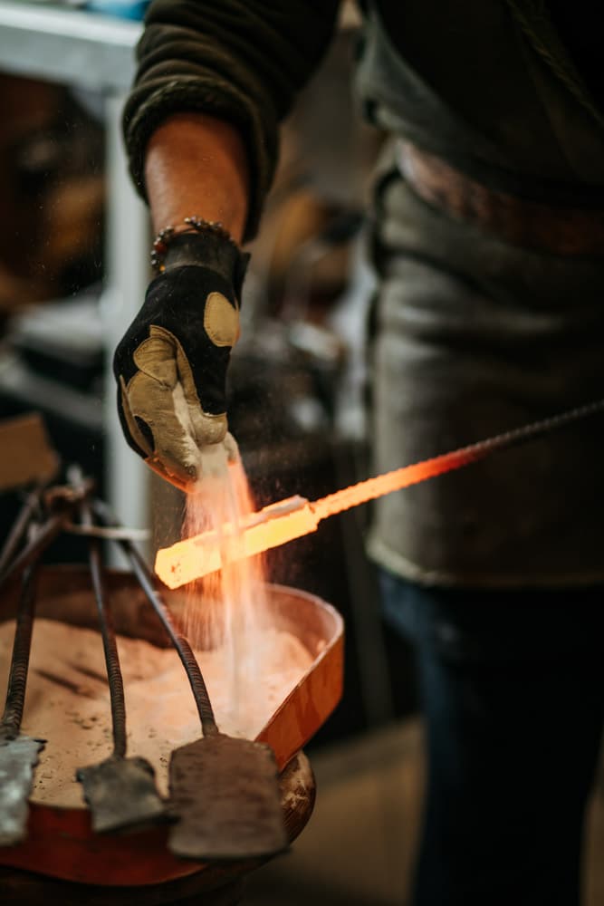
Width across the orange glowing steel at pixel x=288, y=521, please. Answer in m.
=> 0.030 metres
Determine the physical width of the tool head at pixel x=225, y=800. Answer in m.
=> 0.070 metres
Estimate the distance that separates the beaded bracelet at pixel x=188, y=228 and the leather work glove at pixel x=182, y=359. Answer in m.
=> 0.127 metres
